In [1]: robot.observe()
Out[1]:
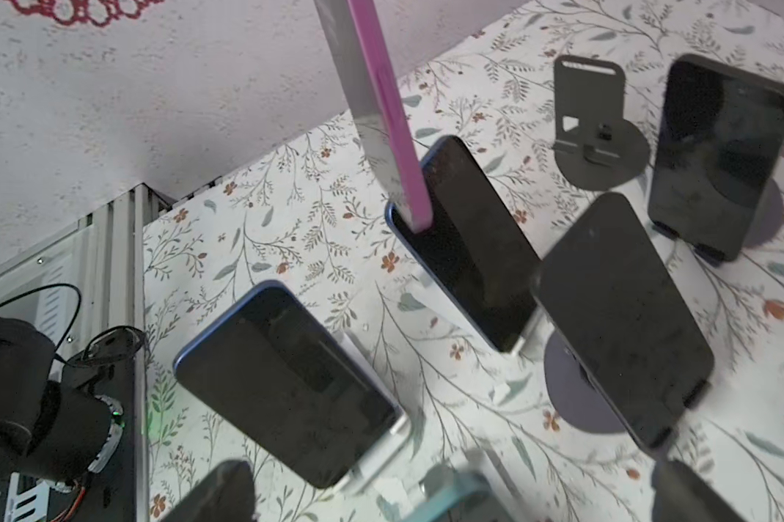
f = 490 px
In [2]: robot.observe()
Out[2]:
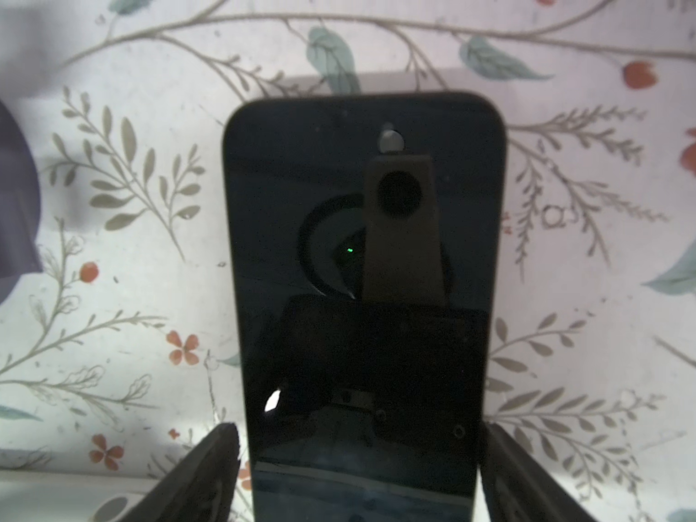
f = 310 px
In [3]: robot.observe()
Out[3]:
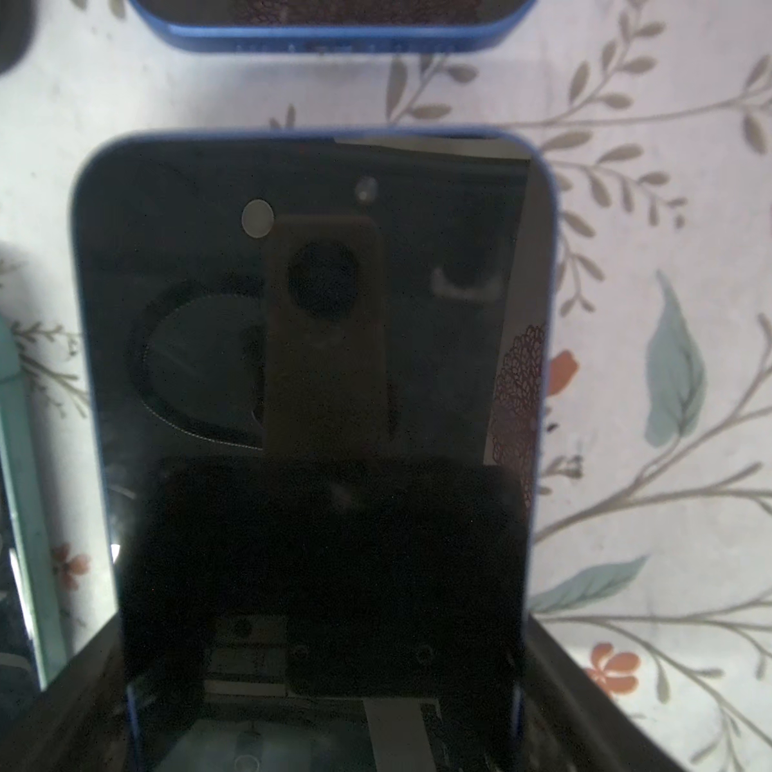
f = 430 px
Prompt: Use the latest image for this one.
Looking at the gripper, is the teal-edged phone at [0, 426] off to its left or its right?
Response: left

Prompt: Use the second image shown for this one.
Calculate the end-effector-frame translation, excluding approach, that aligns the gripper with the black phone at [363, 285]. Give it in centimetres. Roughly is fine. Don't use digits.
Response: zero centimetres right / five centimetres up

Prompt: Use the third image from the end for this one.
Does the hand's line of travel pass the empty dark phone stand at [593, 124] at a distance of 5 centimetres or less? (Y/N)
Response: N

